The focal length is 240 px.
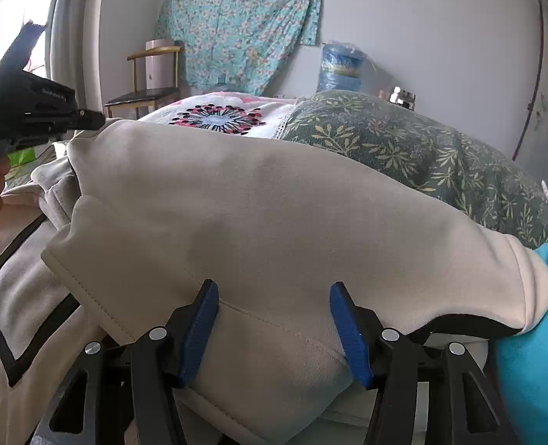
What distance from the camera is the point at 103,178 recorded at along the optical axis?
0.149m

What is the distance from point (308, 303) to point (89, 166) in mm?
203

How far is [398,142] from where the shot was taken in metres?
0.208

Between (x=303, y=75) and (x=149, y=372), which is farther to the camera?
(x=303, y=75)

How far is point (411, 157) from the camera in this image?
7.83 inches

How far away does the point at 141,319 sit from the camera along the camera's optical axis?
0.308 feet

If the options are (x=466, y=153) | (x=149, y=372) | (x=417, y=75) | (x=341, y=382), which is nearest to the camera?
(x=149, y=372)

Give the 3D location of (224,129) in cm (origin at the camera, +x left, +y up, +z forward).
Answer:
(6.5, 12.3, 29.4)

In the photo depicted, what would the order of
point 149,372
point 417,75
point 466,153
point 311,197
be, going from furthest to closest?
point 417,75, point 466,153, point 311,197, point 149,372

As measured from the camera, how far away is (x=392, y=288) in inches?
4.32

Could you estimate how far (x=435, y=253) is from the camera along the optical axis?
0.118 m

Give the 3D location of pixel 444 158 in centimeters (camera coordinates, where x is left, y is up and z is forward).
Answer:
(-18.8, 7.3, 20.8)

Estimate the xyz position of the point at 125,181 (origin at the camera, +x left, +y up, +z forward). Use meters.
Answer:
(0.108, 0.031, 0.150)

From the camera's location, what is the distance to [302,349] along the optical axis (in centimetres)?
9.1

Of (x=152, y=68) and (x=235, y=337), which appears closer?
(x=235, y=337)

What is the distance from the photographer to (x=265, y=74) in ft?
4.637

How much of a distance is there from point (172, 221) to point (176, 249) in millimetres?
20

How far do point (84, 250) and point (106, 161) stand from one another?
0.322 ft

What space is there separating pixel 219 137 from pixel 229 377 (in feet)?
0.554

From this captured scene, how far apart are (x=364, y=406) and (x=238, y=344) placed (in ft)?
0.236

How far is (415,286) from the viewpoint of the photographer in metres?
0.108

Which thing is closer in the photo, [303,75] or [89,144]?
[89,144]

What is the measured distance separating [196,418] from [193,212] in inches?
4.42
